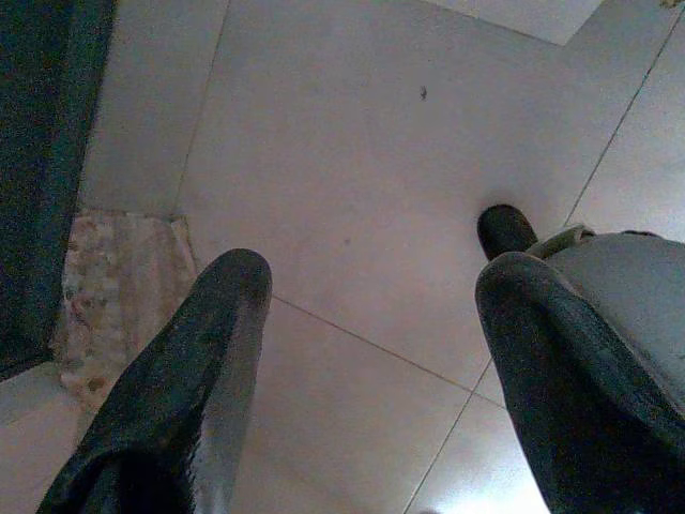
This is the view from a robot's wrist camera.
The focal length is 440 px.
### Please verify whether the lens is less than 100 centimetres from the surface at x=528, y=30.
Yes.

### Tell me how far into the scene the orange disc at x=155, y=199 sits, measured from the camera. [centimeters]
No orange disc in view, so I can't say.

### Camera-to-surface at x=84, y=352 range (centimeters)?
It's roughly 75.5 centimetres from the lens.

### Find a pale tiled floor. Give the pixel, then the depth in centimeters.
x=353, y=162, 63.0 centimetres

